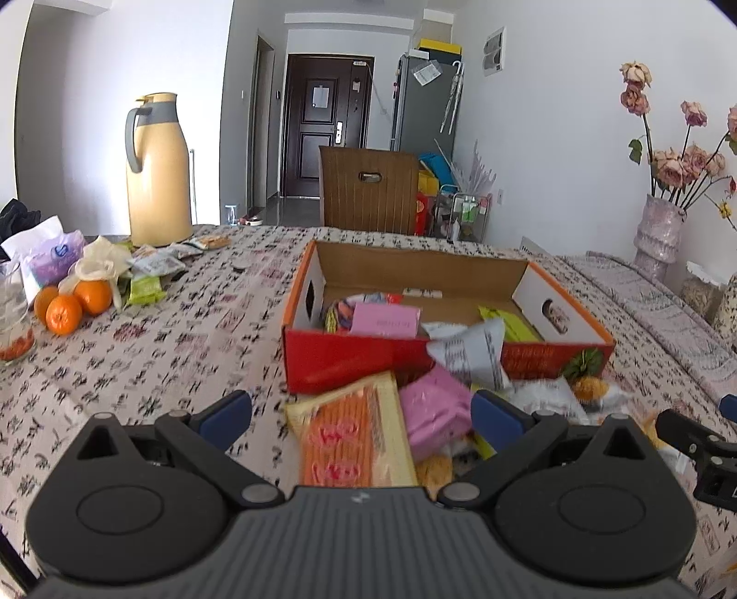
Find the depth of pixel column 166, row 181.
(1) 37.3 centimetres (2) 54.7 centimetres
(2) 54.7 centimetres
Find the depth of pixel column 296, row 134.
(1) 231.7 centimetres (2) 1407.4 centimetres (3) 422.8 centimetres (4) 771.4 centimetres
(3) 422.8 centimetres
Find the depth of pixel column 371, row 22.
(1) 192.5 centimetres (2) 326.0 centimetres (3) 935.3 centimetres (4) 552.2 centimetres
(2) 326.0 centimetres
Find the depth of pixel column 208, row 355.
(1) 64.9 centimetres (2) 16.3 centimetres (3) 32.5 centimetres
(3) 32.5 centimetres
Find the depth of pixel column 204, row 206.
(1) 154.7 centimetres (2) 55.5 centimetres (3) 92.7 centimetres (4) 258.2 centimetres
(4) 258.2 centimetres
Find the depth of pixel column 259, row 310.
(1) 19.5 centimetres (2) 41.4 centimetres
(2) 41.4 centimetres
